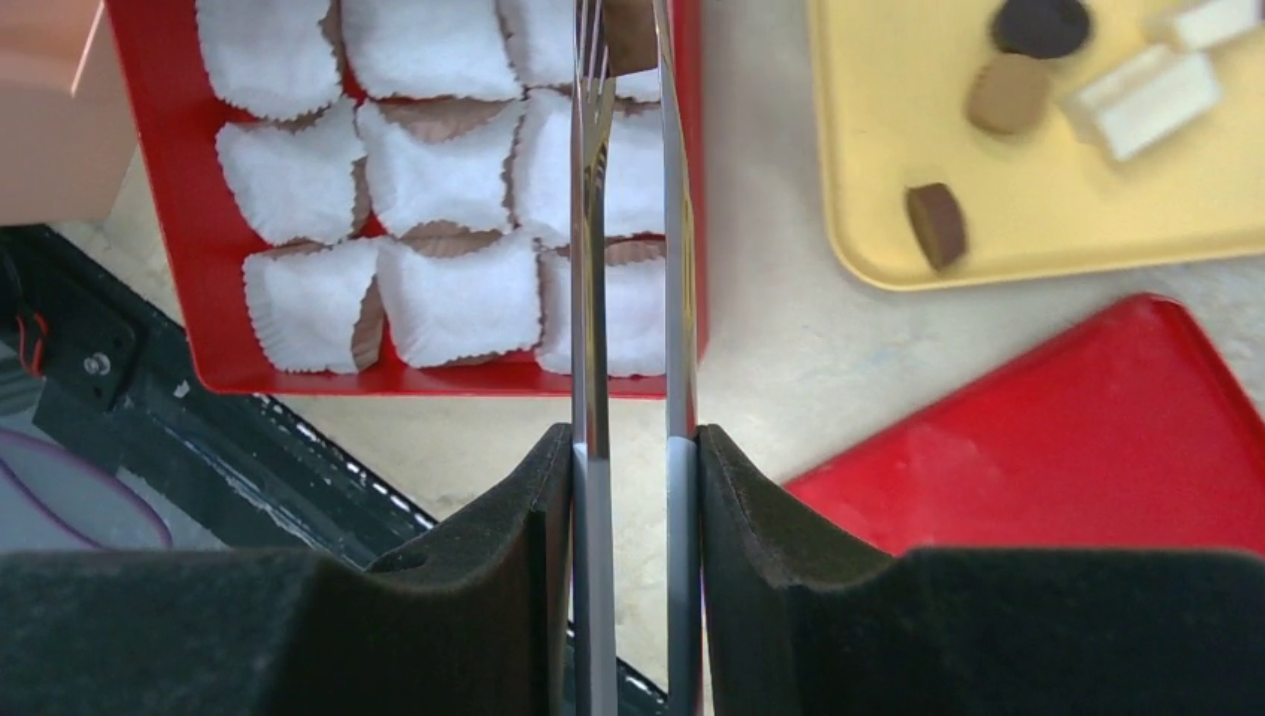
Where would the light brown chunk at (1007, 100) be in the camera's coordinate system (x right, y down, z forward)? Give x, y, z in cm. (14.2, -10.5, 25.1)
